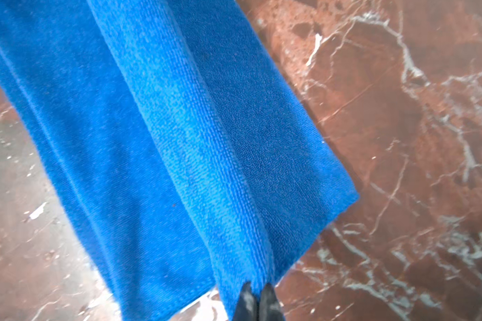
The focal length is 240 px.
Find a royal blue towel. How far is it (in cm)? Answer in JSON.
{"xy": [203, 183], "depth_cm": 11.4}
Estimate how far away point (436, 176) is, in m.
0.19
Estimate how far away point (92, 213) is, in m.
0.16
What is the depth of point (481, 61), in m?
0.20
